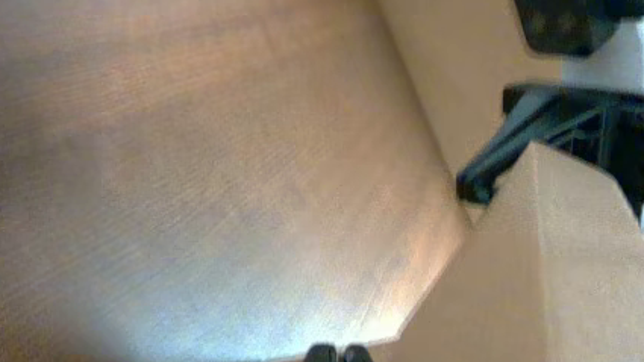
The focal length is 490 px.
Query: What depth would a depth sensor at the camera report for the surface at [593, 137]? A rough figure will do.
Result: 24 cm.
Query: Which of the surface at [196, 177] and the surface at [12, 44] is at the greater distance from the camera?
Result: The surface at [196, 177].
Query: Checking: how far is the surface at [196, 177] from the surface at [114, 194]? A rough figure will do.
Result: 7 cm.
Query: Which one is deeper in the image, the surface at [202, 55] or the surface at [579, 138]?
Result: The surface at [202, 55].
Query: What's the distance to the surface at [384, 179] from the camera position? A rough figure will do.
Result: 63 cm.
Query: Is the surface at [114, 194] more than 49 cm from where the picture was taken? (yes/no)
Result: No.
